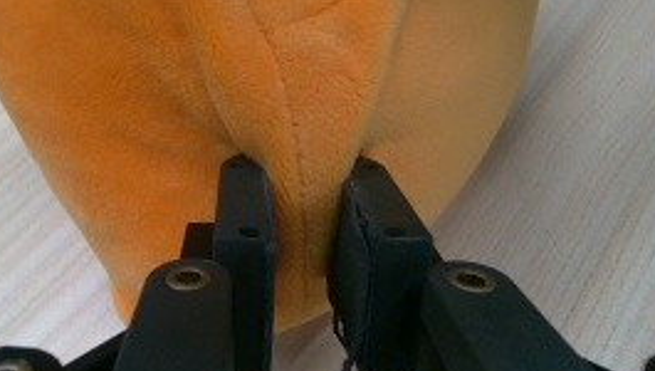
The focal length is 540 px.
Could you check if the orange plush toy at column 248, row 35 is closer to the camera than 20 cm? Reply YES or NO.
YES
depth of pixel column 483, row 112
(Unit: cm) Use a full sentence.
The image puts pixel column 483, row 112 at a depth of 11.7 cm.
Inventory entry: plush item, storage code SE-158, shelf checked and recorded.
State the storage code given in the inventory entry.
SE-158
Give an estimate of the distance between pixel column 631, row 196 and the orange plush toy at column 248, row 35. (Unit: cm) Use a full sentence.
The distance from pixel column 631, row 196 to the orange plush toy at column 248, row 35 is 12.9 cm.
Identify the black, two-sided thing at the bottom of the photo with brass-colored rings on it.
It is a robotic gripper with two jaws.
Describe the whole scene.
A black two-jaw gripper reaches in from the bottom of the view, with its jaws on either side of a seamed fold in a soft, orange plush object. The object fills much of the upper part of the view and rests on a pale surface with a light wood-grain look.
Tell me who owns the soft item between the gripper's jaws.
The photo can't show who owns it.
